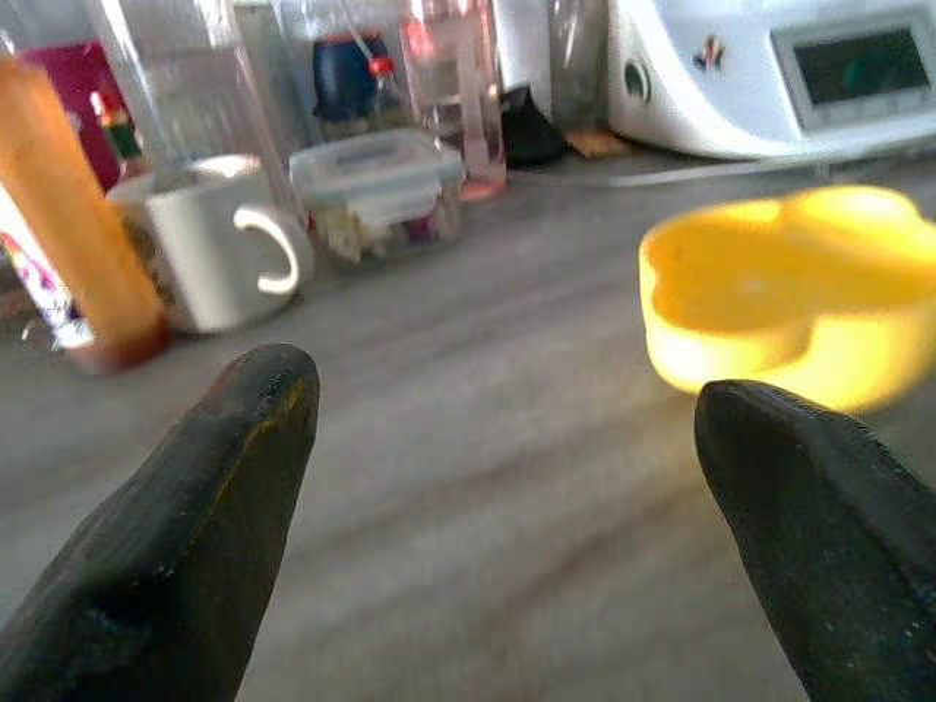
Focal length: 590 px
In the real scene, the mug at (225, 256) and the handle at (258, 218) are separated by 3 cm, point to point.
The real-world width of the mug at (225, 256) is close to 8 cm.
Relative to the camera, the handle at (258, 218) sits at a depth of 31 cm.
